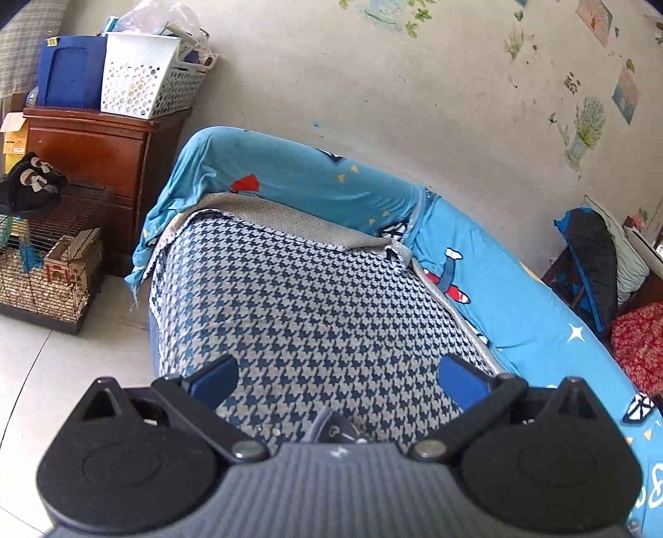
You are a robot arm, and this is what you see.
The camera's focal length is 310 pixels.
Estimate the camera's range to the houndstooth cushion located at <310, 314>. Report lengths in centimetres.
45.0 cm, roughly.

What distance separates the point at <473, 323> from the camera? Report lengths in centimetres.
Close to 59.8 cm.

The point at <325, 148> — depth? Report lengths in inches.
Depth: 42.3 in.

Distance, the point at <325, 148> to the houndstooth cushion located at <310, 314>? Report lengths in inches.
Estimated: 32.8 in.

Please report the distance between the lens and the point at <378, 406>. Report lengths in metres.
It's 0.366 m away.

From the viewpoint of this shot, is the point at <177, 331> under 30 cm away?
No.

